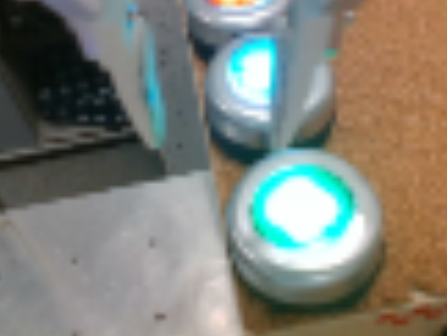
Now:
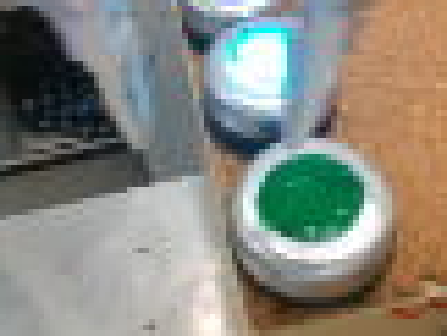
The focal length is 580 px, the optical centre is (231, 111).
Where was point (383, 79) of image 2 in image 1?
[381, 91]
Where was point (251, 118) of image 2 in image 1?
[250, 129]
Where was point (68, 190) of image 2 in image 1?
[84, 179]
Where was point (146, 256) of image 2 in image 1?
[156, 249]
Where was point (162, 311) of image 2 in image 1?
[171, 303]
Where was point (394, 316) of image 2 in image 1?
[383, 321]
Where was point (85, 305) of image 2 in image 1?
[96, 295]
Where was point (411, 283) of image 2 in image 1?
[398, 291]
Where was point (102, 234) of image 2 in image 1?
[113, 226]
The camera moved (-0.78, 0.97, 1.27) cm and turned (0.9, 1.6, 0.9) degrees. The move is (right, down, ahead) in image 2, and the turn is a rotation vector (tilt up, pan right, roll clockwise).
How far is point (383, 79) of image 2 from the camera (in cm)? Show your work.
Match in image 1: (381, 91)
Lens distortion: small
With the camera's turn undone = (381, 91) rotated by (-0.9, -1.6, -0.9) degrees = (364, 98)
Disparity in x = 364 - 383 = -19 px
Pixels from centre = 364 - 231 = 133 px
Depth = (focal length · move right - pixels from centre · move ahead) / disparity = (580 · (-0.78) - 133 · 1.27) / (-19) = (-452.4 - 168.91) / (-19) = -621.31 / (-19) = 32.7 cm
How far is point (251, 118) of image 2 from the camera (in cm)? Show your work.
Match in image 1: (250, 129)
Lens distortion: small
With the camera's turn undone = (250, 129) rotated by (-0.9, -1.6, -0.9) degrees = (234, 138)
Disparity in y = 138 - 118 = 20 px
Pixels from centre = 138 - 111 = 27 px
Depth = (focal length · move down - pixels from centre · move ahead) / disparity = (580 · 0.97 - 27 · 1.27) / 20 = (562.6 - 34.29) / 20 = 528.31 / 20 = 26.4 cm
